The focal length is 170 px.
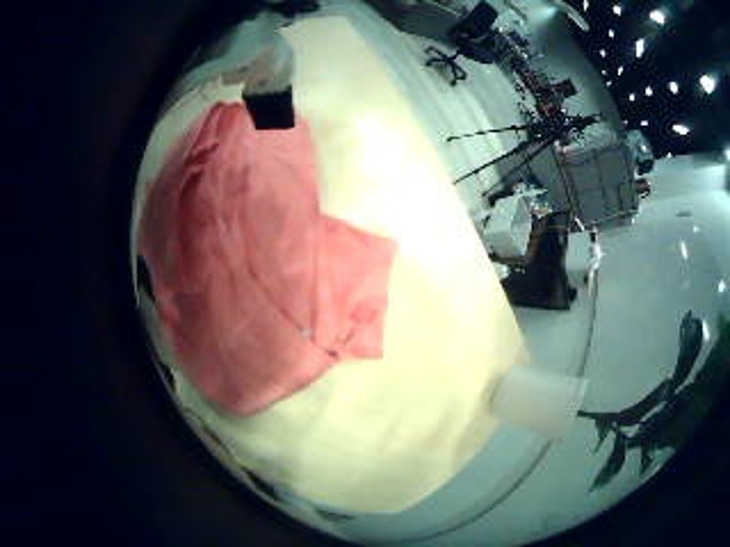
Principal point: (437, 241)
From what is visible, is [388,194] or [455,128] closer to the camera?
[388,194]

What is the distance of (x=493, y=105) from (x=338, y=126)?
3188 millimetres

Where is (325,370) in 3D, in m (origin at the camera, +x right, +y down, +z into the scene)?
(-0.101, 0.116, 0.111)

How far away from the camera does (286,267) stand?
0.115 meters

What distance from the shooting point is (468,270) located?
0.315m

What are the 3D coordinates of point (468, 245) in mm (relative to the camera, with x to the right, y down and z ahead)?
(58, 8, 322)

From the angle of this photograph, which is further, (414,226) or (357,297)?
(414,226)

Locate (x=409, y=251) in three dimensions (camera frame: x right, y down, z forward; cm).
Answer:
(-4.1, 1.6, 24.2)

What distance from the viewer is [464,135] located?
134.6cm

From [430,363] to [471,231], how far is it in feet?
0.811

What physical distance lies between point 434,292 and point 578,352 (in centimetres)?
110.5

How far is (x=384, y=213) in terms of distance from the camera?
0.736 ft

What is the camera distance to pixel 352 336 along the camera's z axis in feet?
0.455

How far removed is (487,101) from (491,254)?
8.229 ft

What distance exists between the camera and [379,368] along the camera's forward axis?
18.9cm

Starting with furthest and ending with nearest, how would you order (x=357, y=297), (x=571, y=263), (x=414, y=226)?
(x=571, y=263) → (x=414, y=226) → (x=357, y=297)

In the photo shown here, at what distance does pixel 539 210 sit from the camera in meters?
1.507

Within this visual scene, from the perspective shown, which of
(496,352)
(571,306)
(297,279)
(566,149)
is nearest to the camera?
(297,279)

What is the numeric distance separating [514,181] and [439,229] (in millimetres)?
1817

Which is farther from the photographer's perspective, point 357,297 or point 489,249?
point 489,249

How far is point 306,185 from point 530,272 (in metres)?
1.194

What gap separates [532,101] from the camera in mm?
3222

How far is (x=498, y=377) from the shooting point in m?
0.347
